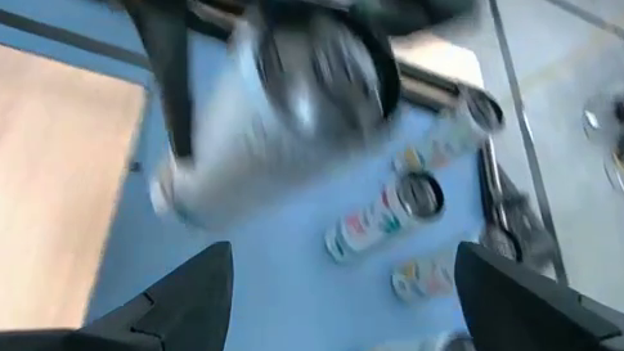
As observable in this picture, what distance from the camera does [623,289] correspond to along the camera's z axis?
212.5 centimetres

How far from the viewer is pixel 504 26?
2.731 meters

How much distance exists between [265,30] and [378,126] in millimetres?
49

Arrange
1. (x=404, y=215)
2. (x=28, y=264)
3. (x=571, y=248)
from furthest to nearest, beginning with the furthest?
(x=571, y=248)
(x=404, y=215)
(x=28, y=264)

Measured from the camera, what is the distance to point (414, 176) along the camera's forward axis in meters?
0.392

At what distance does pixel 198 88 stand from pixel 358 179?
0.774 feet

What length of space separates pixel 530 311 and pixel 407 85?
626mm

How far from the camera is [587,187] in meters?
2.362

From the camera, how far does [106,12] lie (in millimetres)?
508

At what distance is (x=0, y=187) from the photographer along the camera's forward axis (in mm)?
251

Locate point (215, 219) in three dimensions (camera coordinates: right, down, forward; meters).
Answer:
(-0.053, 0.024, 0.228)

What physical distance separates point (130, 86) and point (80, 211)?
106 millimetres

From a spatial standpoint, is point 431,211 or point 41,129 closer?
point 41,129

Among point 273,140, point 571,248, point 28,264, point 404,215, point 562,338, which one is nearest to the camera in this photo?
point 562,338

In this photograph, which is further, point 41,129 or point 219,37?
point 219,37

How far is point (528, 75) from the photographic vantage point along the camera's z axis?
2602 mm

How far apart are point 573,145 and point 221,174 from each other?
2.809 m

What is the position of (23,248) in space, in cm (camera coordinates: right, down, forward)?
(-16.7, 4.3, 23.9)

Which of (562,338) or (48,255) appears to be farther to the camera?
(48,255)

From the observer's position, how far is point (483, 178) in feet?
2.152

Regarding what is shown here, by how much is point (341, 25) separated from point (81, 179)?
0.214 m

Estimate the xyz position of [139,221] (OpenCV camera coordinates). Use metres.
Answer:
(-0.173, 0.047, 0.417)

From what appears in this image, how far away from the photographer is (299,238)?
1.595 ft
